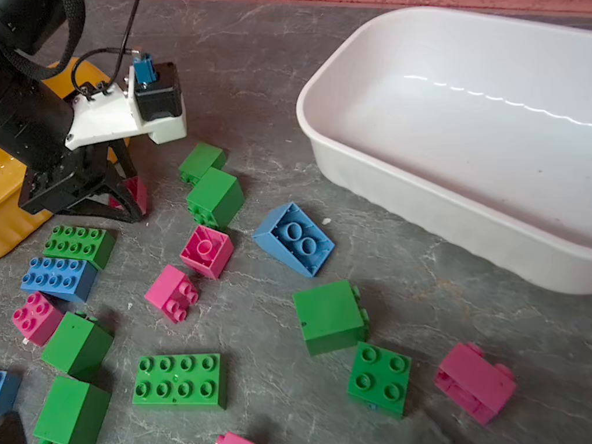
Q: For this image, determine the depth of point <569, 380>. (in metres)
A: approximately 0.266 metres
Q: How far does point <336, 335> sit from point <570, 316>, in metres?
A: approximately 0.142 metres
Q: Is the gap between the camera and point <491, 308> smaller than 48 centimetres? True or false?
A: true
